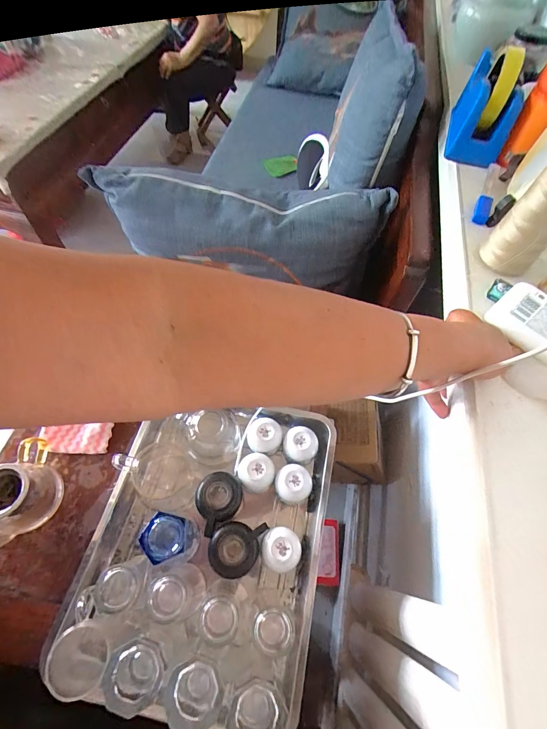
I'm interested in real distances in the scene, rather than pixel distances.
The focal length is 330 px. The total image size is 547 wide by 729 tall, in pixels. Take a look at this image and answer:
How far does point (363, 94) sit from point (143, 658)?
0.99 metres

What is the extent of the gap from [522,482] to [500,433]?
41 millimetres

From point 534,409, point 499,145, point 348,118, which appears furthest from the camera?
point 348,118

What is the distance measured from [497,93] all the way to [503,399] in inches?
16.19

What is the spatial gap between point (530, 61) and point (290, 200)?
0.44m

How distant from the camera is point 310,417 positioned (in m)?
0.59

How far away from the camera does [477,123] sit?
0.45 meters

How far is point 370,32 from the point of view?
72.8 cm

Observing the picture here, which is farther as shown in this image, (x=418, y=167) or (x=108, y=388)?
(x=418, y=167)

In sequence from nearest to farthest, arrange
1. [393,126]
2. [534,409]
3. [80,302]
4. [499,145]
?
1. [80,302]
2. [534,409]
3. [499,145]
4. [393,126]

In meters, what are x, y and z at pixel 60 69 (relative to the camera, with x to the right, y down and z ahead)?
(-0.869, -1.203, 1.345)

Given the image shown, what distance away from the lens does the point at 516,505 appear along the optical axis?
0.26m

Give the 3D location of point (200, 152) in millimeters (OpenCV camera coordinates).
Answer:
(-462, -1335, 2077)

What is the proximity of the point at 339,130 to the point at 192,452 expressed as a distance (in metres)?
0.71

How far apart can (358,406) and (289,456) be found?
0.822ft

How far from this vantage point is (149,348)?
0.16 m

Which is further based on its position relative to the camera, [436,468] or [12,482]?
[436,468]

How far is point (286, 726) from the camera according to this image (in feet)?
1.17

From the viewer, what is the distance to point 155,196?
60.5 centimetres

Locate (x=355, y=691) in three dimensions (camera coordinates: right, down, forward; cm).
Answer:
(15.0, 59.8, 60.2)

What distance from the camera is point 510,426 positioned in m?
0.29

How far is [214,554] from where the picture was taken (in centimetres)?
47.8

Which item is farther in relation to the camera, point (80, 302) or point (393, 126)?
point (393, 126)
